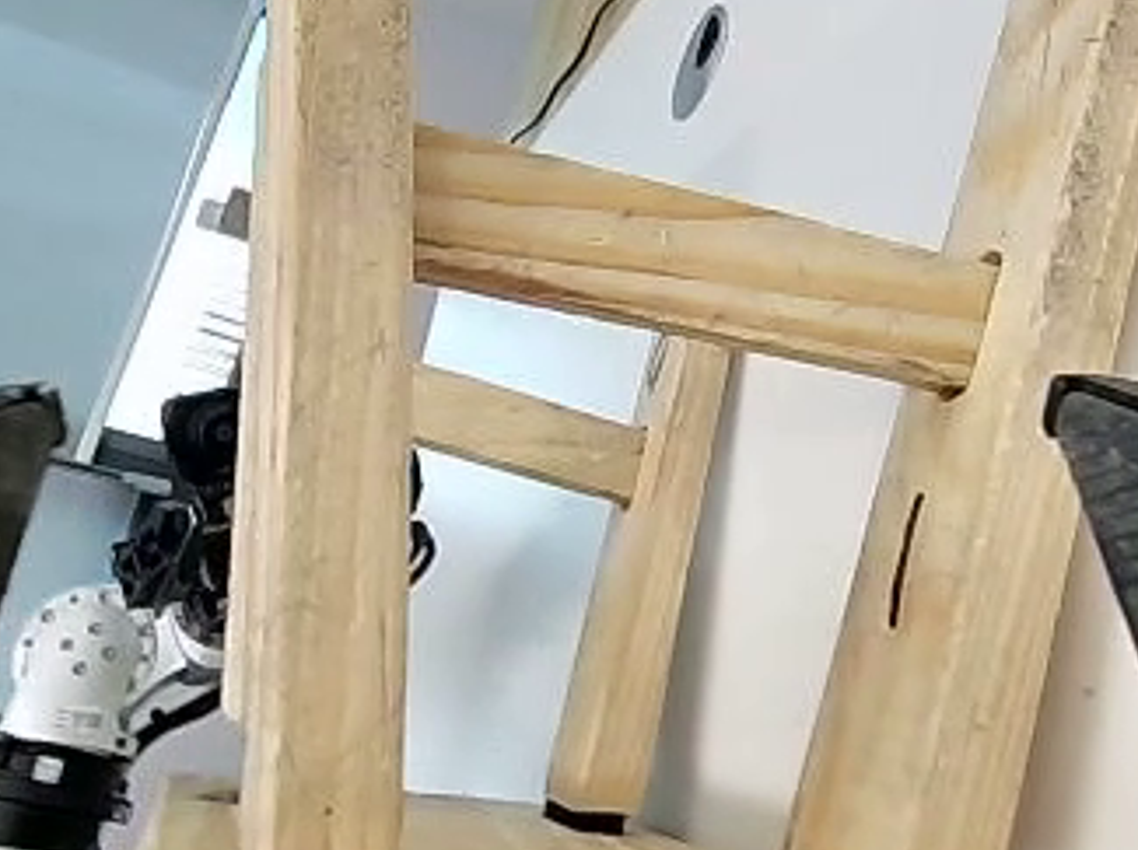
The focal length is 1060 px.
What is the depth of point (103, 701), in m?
0.48
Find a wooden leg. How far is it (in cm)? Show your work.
Location: (607, 736)
Opposite edges: (596, 575), (682, 594)
Span in the image = √((682 - 596)² + (594 - 575)²) = 88 px
Physical span ≈ 2.6 cm
Distance = focal length · physical span / span in the image = 1060 · 2.6 / 88 = 31.3 cm
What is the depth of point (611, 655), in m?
0.31
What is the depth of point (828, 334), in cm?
18.8
